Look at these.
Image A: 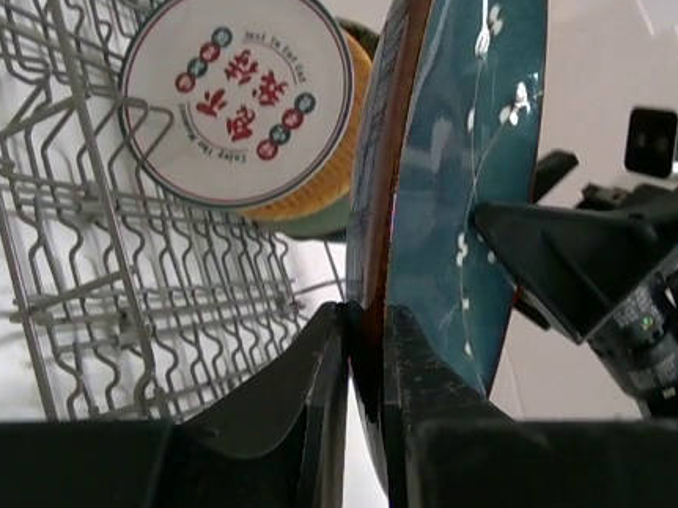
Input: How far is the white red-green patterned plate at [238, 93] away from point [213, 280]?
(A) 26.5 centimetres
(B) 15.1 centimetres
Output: (B) 15.1 centimetres
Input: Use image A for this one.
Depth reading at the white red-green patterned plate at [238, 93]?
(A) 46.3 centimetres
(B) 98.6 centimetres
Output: (A) 46.3 centimetres
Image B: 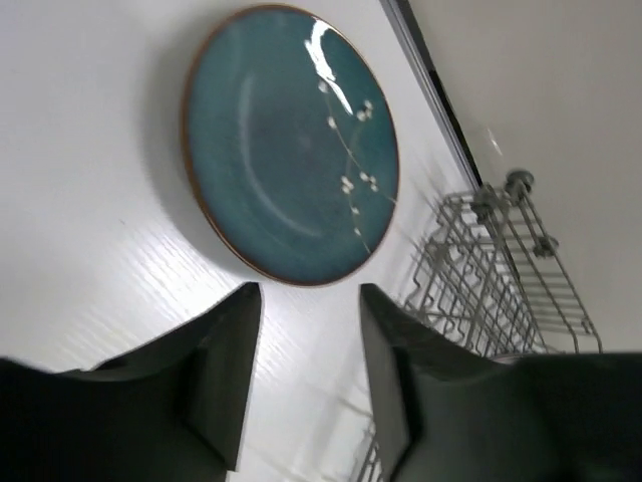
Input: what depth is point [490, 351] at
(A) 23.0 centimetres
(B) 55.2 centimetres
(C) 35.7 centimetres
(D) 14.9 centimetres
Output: (B) 55.2 centimetres
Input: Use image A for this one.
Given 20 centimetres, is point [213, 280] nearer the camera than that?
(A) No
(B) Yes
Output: (A) No
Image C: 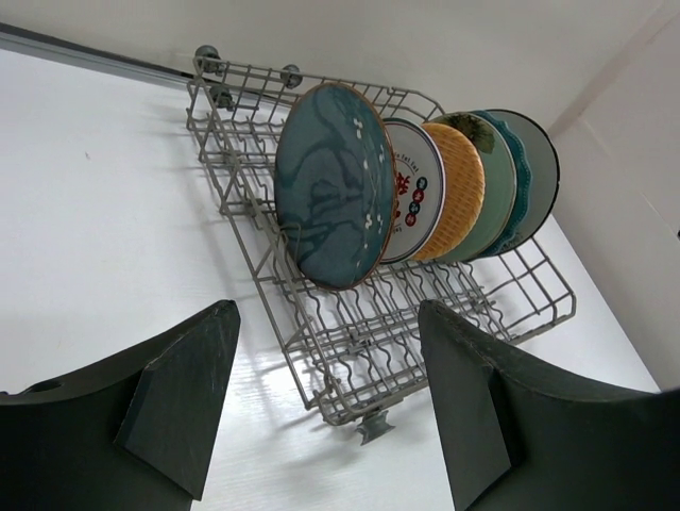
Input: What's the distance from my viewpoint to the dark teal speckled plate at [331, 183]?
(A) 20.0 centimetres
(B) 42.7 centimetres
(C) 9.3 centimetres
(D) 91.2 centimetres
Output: (B) 42.7 centimetres
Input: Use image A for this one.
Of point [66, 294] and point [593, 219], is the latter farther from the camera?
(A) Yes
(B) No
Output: (B) No
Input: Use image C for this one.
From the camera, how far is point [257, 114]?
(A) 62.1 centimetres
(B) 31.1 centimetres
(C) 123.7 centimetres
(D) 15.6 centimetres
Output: (A) 62.1 centimetres
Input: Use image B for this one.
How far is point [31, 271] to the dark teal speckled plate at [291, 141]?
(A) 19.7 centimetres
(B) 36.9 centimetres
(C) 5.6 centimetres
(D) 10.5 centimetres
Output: (A) 19.7 centimetres
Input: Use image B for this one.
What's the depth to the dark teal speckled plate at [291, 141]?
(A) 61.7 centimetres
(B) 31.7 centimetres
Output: (B) 31.7 centimetres
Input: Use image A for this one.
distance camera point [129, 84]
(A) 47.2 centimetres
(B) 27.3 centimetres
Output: (A) 47.2 centimetres
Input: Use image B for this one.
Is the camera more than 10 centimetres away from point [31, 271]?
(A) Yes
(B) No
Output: (A) Yes
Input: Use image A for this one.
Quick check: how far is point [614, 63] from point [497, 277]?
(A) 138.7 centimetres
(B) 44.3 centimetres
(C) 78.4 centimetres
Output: (C) 78.4 centimetres
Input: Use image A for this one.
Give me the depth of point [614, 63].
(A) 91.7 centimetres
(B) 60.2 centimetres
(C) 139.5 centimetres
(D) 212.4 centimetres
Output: (A) 91.7 centimetres
